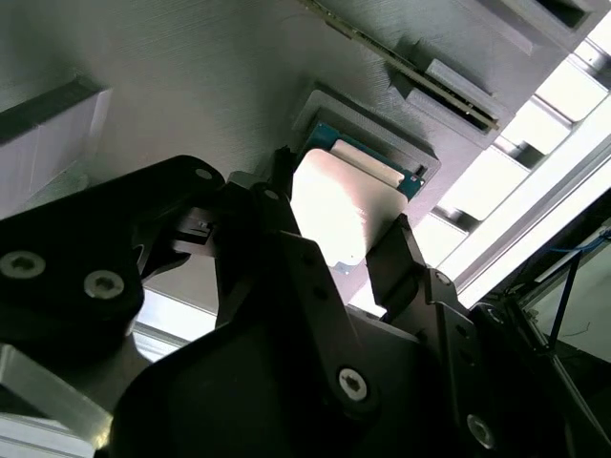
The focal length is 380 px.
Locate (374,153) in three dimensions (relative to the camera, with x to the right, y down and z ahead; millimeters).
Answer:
(25, -27, 135)

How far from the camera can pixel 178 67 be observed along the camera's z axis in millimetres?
139

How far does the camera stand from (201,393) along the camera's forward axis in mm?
58

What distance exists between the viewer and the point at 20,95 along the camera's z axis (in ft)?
0.482

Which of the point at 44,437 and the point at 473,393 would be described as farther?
the point at 44,437

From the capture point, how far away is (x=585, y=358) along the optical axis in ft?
4.560

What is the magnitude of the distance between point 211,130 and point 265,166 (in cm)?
2.7

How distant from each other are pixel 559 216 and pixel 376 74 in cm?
11.6

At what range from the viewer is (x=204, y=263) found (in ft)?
0.632

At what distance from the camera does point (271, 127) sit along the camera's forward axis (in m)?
0.151

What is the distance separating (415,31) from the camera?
0.130 m

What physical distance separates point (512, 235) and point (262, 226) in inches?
5.71

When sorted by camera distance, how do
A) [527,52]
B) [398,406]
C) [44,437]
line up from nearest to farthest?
[398,406] → [527,52] → [44,437]

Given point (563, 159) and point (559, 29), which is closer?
point (559, 29)

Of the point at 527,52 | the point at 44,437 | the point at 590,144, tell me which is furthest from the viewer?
the point at 44,437

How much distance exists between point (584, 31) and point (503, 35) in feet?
0.085

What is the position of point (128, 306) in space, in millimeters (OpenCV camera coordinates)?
(-31, 14, 65)

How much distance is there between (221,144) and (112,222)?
8.3 cm

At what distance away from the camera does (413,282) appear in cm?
12.4

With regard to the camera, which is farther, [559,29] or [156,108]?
[156,108]

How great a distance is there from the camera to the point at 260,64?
138 millimetres

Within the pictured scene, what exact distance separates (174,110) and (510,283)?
1300mm

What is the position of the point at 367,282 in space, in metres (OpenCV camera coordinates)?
(0.034, 0.030, 0.205)
